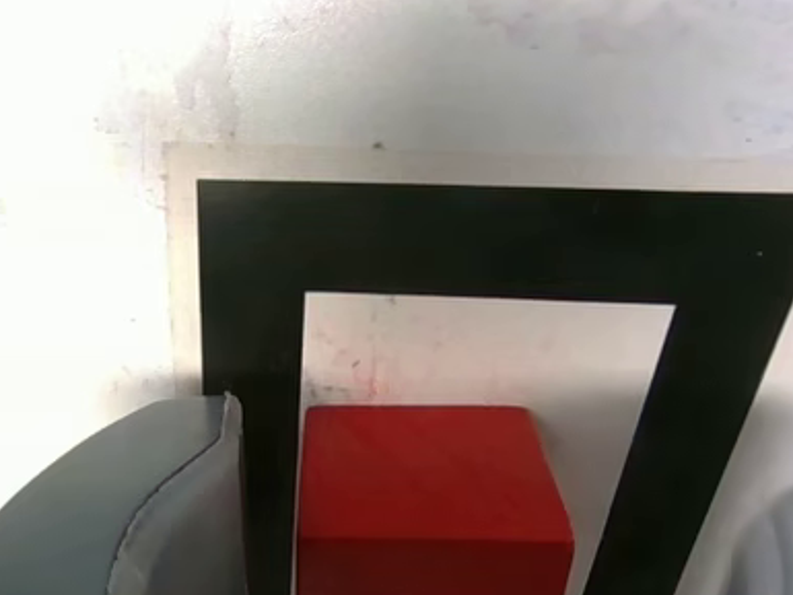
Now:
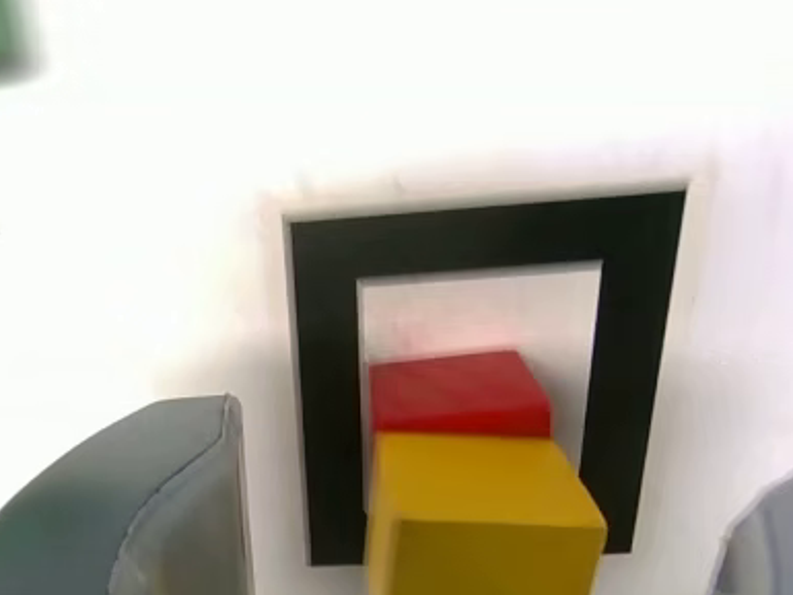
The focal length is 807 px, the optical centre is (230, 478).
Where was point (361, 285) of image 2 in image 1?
[311, 300]
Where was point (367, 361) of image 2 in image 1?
[308, 402]
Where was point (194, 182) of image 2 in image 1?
[46, 101]
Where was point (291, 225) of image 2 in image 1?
[199, 185]
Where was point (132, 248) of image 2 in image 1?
out of view
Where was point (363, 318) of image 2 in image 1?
[309, 346]
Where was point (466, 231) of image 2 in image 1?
[479, 226]
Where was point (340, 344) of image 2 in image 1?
[269, 375]
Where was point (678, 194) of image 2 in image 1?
out of view
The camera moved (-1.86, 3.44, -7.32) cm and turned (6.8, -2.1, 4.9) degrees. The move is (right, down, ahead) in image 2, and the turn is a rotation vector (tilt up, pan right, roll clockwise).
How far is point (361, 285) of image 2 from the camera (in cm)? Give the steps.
Same point in image 1: (311, 300)
Lens distortion: small
With the camera's turn undone = (311, 300) rotated by (-6.8, 2.1, -4.9) degrees = (328, 390)
Parallax in y = 390 - 285 = 105 px
Pixels from centre = 390 - 478 = -88 px
Depth = (focal length * move down - pixels from centre * move ahead) / parallax = (807 * 3.44 - (-88) * (-7.32)) / 105 = (2776.08 - 644.16) / 105 = 2131.92 / 105 = 20.3 cm
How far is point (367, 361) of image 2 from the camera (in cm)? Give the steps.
Same point in image 1: (308, 402)
Lens distortion: small
With the camera's turn undone = (308, 402) rotated by (-6.8, 2.1, -4.9) degrees = (335, 490)
Parallax in y = 490 - 361 = 129 px
Pixels from centre = 490 - 478 = 12 px
Depth = (focal length * move down - pixels from centre * move ahead) / parallax = (807 * 3.44 - 12 * (-7.32)) / 129 = (2776.08 - (-87.84)) / 129 = 2863.92 / 129 = 22.2 cm
